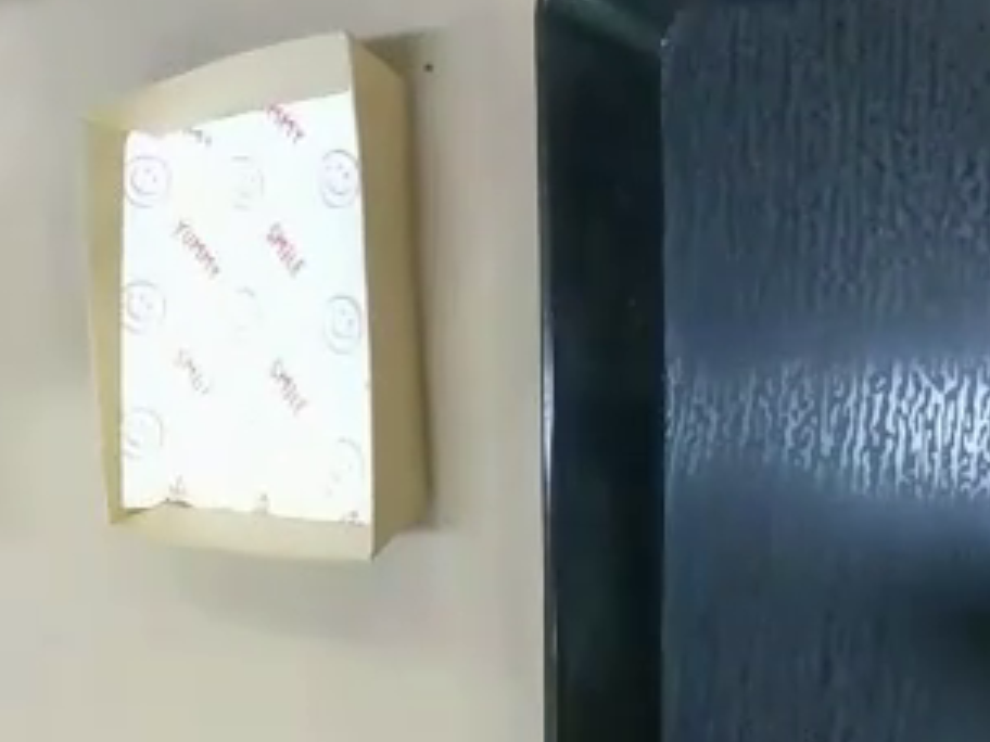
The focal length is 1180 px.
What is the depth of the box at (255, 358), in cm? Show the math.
Physical size ≈ 15.6 cm
Opposite edges: (239, 57), (267, 555)
Size in the image = √((267 - 239)² + (555 - 57)²) = 499 px
Distance = focal length × physical size / size in the image = 1180 × 15.6 / 499 = 36.9 cm
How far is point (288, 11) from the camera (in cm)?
35.4
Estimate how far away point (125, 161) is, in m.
0.388
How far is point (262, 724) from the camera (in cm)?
41.6
